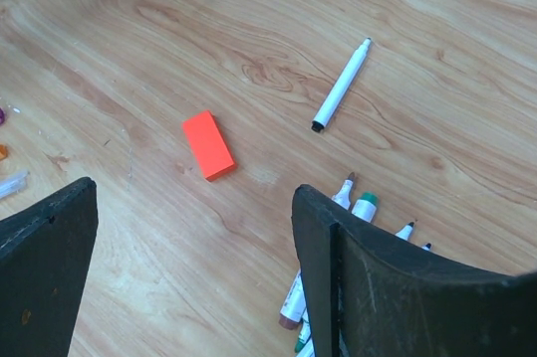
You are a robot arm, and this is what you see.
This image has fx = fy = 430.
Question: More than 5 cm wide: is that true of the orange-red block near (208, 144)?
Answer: no

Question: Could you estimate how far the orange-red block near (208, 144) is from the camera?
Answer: 322 mm, roughly.

